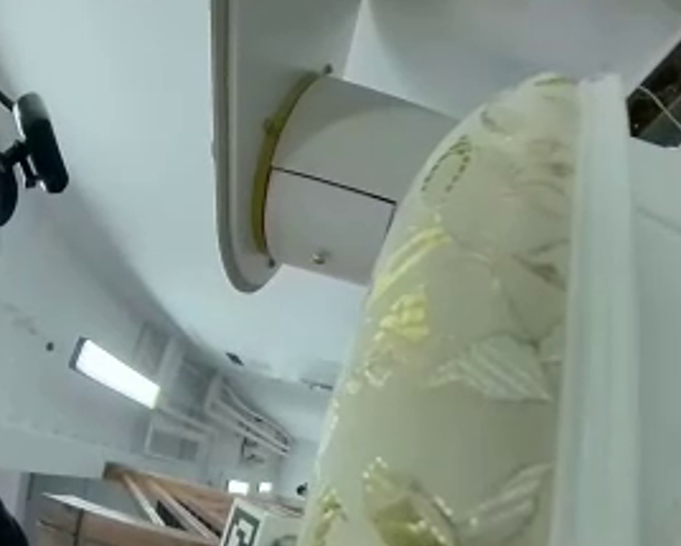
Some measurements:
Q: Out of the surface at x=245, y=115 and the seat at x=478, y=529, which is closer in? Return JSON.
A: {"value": "seat at x=478, y=529"}
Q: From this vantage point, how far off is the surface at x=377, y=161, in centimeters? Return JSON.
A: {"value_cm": 73.8}
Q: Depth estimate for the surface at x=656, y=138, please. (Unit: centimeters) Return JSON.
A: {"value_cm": 75.1}
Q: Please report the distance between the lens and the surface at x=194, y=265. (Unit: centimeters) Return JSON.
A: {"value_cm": 249.0}
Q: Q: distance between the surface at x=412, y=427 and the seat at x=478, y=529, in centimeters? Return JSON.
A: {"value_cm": 2.2}
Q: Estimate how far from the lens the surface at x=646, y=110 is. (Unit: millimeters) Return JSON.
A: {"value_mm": 781}
